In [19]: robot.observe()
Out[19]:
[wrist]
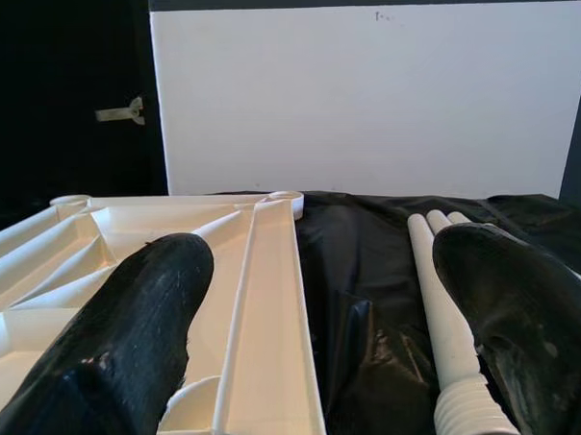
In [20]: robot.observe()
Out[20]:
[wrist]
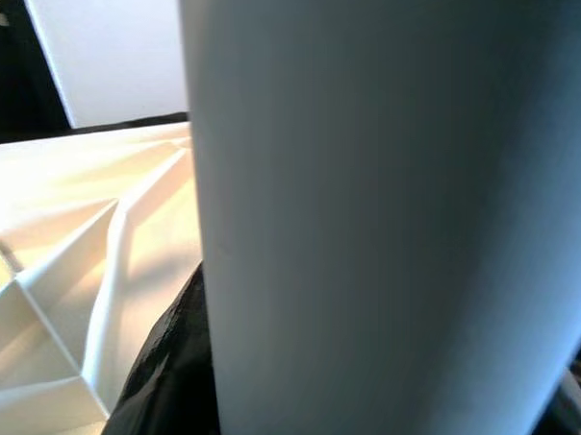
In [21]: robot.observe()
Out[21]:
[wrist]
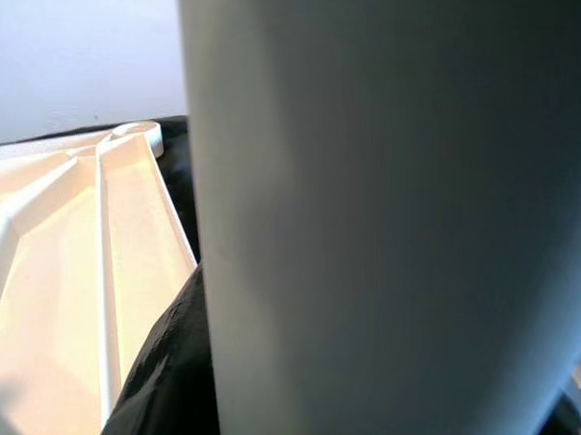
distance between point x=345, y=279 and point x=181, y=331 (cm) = 2.7
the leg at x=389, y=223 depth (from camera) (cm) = 5.2
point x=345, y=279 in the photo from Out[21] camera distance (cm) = 5.5
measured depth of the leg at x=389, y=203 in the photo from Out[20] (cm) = 4.4
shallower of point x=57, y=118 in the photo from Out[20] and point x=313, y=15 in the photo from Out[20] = point x=313, y=15 in the photo from Out[20]
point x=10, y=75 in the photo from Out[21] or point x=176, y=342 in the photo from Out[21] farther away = point x=10, y=75 in the photo from Out[21]
